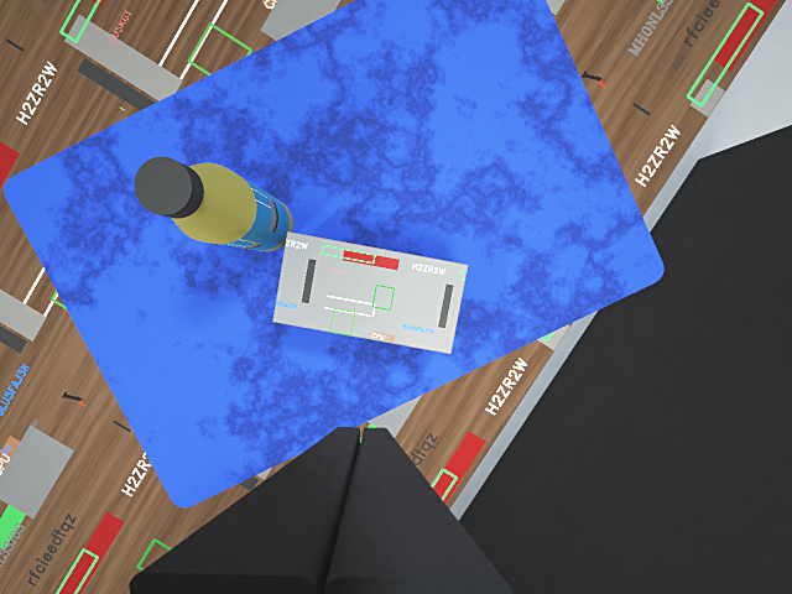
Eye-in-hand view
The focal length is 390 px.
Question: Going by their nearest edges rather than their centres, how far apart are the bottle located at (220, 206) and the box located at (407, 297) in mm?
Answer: 13 millimeters

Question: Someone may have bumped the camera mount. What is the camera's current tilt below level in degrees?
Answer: 86°

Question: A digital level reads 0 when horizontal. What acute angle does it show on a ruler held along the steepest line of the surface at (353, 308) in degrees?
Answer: 0°

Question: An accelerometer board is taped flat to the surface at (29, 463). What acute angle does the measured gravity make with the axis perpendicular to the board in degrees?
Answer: 0°

